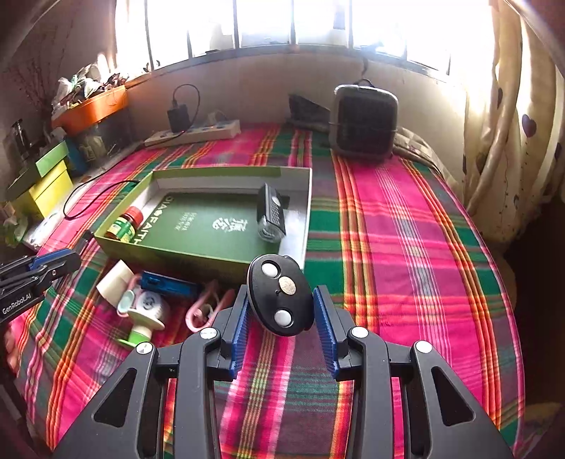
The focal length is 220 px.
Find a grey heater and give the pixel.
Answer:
(363, 121)

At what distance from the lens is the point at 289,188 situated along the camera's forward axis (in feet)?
0.892

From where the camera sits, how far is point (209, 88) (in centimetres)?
45.3

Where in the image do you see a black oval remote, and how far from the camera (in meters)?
(279, 294), 0.107 meters

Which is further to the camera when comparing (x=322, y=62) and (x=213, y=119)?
(x=213, y=119)

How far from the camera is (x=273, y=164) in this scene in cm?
33.9

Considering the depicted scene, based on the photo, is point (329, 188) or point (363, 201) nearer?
point (363, 201)

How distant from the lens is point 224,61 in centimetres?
40.1

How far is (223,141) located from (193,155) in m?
0.083

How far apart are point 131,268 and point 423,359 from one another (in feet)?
0.849

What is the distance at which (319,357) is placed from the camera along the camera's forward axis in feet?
0.458

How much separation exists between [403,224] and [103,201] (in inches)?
19.26

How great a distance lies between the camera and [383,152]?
1.070 feet

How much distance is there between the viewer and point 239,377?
130 mm

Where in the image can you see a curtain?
(508,123)

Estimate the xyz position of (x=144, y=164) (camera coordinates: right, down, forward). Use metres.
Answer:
(-0.301, -0.161, 0.394)

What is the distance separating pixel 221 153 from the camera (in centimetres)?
37.9

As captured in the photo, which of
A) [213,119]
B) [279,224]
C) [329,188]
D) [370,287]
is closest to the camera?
[370,287]

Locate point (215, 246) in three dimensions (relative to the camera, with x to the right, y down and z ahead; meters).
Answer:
(-0.067, 0.010, 0.215)

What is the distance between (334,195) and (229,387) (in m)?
0.245
